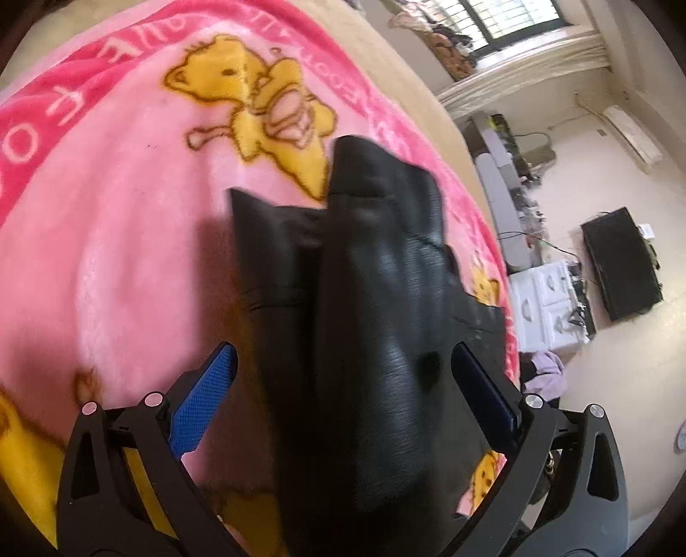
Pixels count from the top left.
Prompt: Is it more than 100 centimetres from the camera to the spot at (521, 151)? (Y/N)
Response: Y

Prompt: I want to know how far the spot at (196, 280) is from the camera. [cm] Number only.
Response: 13

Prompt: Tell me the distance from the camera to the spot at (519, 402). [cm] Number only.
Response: 6

